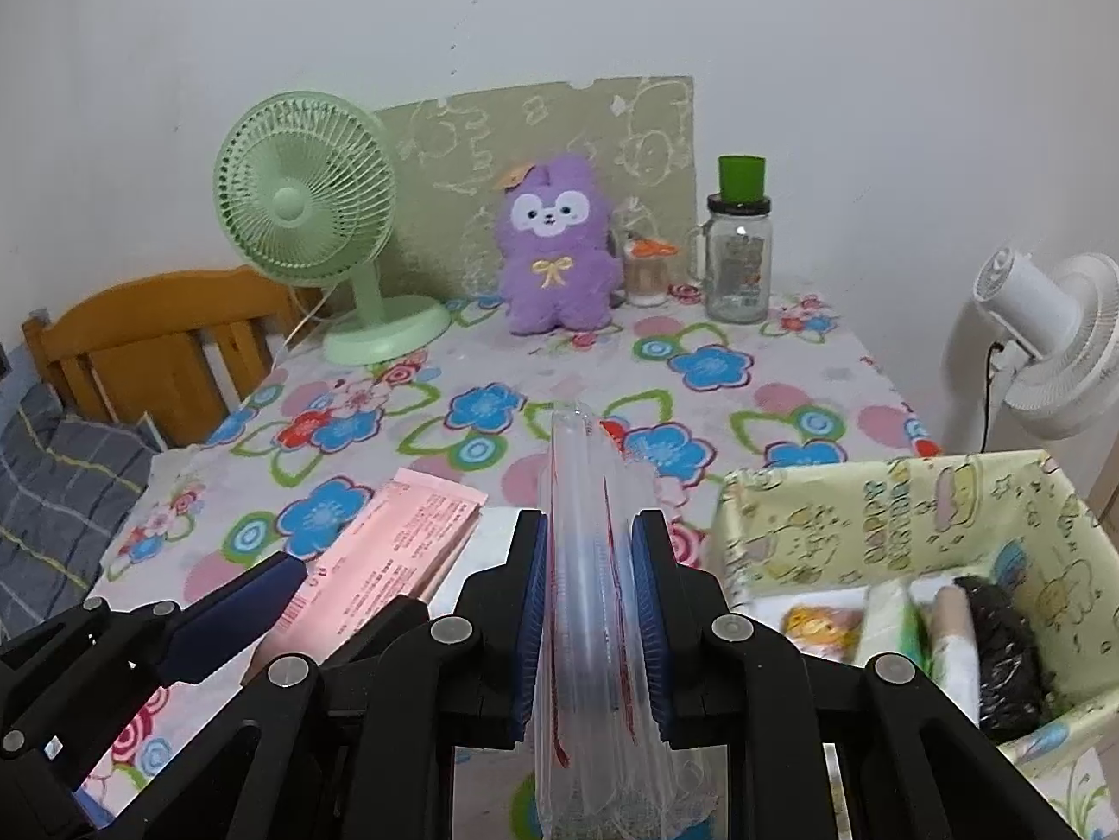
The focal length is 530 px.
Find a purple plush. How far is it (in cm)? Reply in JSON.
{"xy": [560, 274], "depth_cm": 57.9}
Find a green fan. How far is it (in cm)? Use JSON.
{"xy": [301, 173], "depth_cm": 43.1}
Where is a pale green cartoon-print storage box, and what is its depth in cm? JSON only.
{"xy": [1002, 516], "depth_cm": 22.7}
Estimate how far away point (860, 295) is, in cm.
70.7
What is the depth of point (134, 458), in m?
0.73
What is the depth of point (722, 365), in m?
0.51
